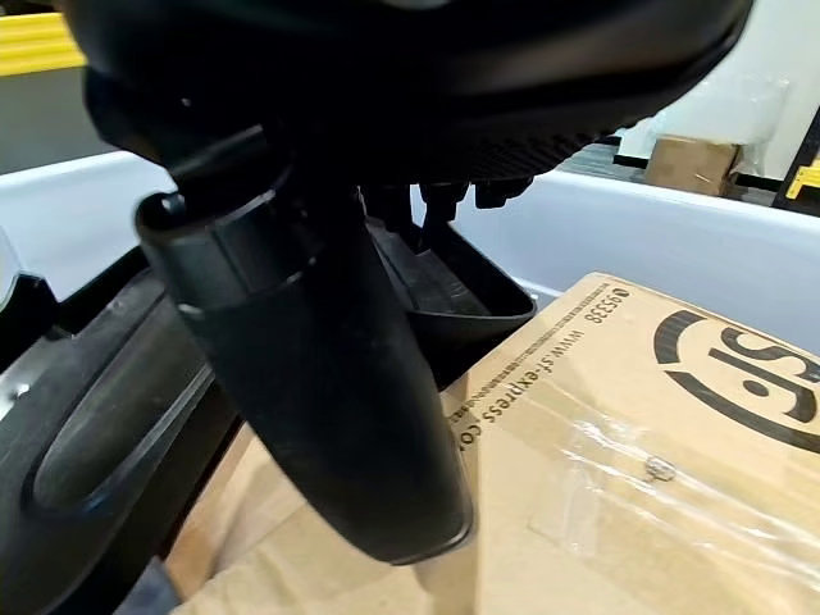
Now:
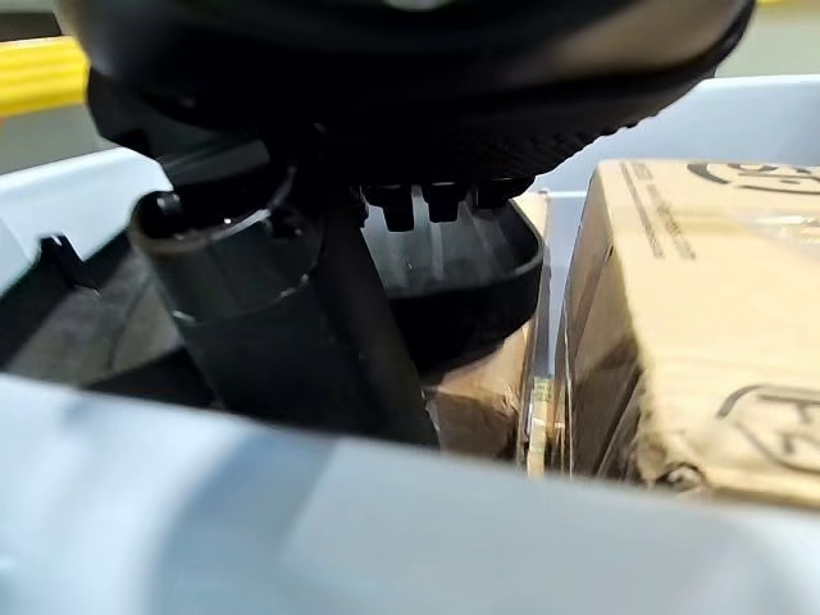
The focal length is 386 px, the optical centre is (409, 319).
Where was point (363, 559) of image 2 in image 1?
out of view
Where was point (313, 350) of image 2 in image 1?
moved
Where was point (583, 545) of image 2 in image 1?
out of view
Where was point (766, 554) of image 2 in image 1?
out of view
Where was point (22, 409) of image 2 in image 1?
out of view
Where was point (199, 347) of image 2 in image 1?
on the gripper
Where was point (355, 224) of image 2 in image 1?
on the gripper
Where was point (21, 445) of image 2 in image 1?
out of view
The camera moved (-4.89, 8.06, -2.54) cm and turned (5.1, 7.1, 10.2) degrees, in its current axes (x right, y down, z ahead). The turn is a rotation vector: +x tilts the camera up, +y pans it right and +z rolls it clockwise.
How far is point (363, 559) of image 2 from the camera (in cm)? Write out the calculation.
Same point in image 1: out of view, so can't triangulate
Estimated depth: about 6.6 cm
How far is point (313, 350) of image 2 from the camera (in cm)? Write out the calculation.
Same point in image 1: it moved, so can't triangulate
Estimated depth: about 6.5 cm
